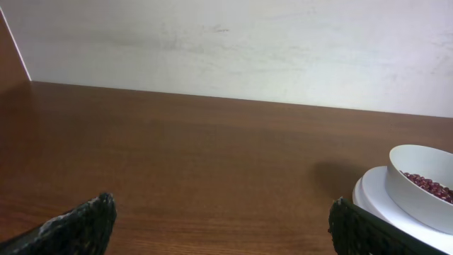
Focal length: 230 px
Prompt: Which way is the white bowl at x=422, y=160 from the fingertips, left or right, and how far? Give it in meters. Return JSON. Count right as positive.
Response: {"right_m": 0.266}

